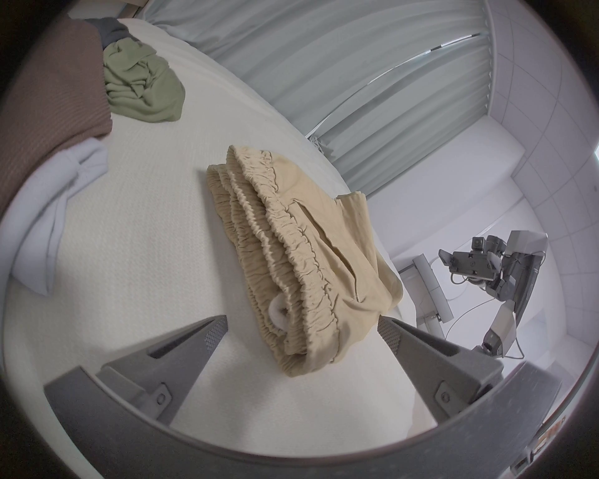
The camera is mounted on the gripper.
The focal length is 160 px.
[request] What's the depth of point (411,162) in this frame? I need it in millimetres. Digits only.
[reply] 1716
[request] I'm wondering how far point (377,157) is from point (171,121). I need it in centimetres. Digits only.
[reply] 191.8
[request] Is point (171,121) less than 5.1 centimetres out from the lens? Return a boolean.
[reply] false
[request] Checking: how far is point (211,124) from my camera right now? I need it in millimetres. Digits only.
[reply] 156
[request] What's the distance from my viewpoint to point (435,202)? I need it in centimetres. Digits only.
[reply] 163.7
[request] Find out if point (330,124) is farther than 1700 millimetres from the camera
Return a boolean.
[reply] false
